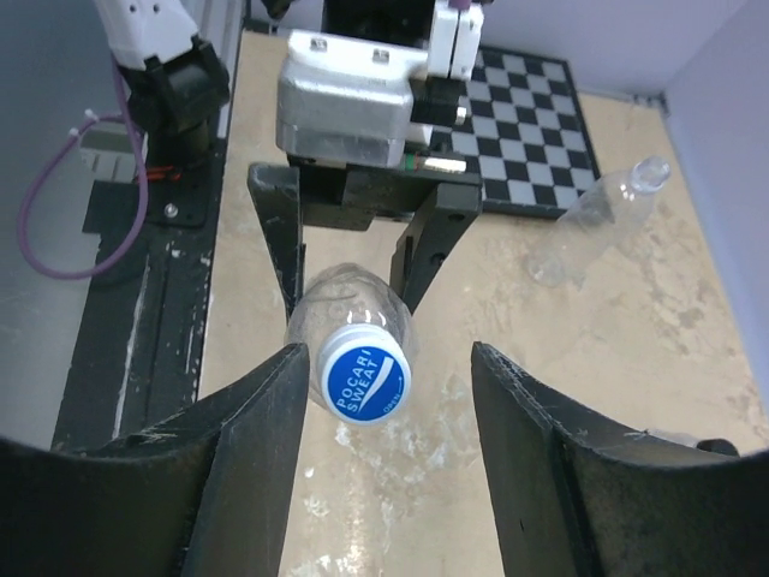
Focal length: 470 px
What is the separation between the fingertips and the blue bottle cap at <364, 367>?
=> 0.9 cm
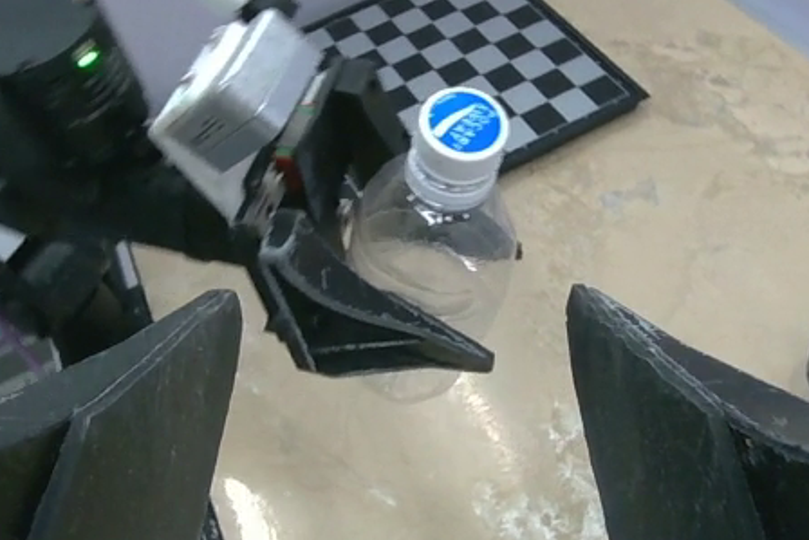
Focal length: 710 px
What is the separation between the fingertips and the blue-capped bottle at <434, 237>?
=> 11.3 cm
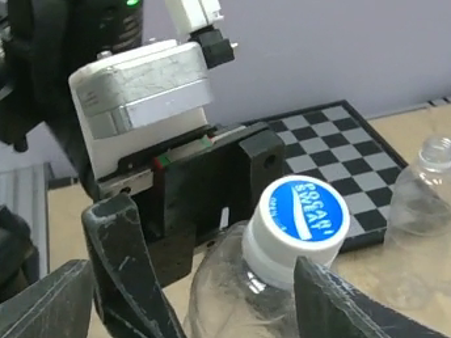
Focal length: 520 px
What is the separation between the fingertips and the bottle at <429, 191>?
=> 39.2 cm
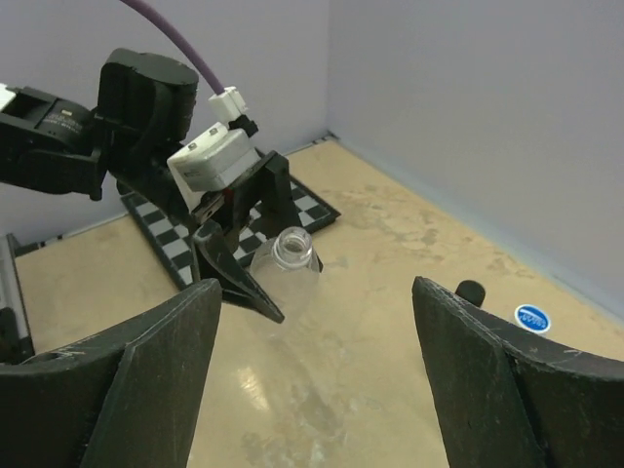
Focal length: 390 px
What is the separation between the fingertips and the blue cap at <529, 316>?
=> 25.0 cm
